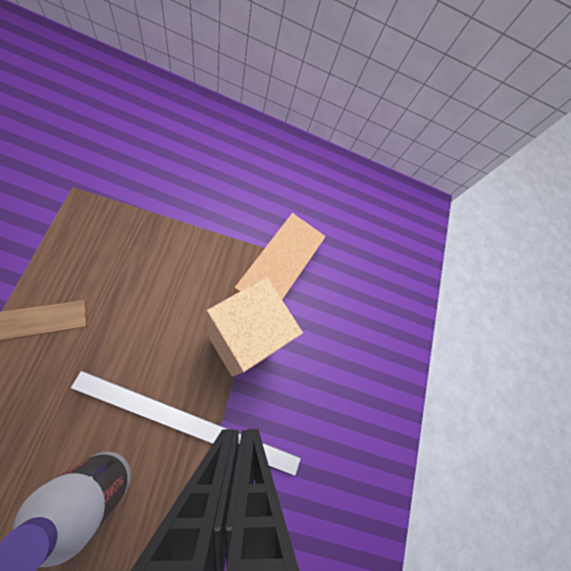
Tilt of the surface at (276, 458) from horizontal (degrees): 0
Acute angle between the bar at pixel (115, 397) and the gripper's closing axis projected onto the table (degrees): 21
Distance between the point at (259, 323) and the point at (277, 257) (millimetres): 183
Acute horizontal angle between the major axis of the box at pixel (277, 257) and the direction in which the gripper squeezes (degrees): 57
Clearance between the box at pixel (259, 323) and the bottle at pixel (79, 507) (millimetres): 152
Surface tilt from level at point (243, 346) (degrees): 0
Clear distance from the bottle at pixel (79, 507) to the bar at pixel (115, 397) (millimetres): 48
